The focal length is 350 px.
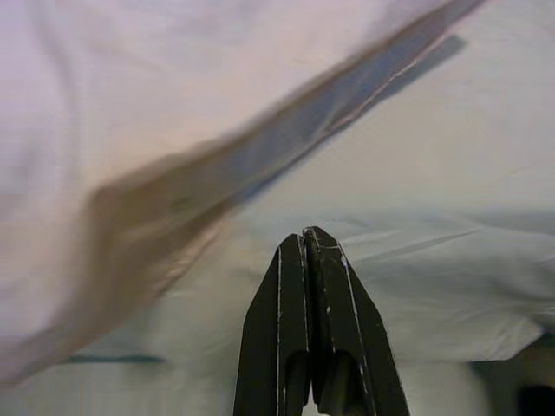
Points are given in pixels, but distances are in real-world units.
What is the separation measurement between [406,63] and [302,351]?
0.21 metres

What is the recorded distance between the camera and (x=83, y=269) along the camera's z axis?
131mm

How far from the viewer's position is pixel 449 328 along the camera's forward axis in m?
0.29

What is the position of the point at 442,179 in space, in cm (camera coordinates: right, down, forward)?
(10.1, -1.7, 21.9)

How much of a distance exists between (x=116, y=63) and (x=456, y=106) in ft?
0.71

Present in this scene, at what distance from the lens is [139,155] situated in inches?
4.89

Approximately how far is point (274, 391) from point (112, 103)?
0.11m

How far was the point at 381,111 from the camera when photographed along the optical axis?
24.2 centimetres

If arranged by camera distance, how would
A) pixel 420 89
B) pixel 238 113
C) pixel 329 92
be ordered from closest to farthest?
pixel 238 113 < pixel 329 92 < pixel 420 89

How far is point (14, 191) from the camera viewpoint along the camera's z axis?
11.9 centimetres

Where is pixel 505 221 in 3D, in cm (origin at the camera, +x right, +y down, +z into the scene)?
(13.8, 0.9, 21.5)

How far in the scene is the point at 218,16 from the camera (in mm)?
144

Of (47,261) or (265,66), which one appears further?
(265,66)

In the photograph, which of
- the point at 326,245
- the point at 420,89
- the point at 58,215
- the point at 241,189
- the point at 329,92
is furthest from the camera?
the point at 420,89

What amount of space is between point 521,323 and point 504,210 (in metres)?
0.15

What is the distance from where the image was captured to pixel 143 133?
0.414ft

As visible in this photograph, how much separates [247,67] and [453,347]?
1.003 ft

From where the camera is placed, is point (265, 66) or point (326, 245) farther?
point (265, 66)

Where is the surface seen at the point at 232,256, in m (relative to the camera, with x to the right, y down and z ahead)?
(-0.029, 0.031, 0.223)

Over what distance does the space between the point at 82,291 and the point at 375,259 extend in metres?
0.16

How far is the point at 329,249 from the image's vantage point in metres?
0.09

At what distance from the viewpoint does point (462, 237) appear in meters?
0.22

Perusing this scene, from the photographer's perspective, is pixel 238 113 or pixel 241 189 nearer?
pixel 238 113
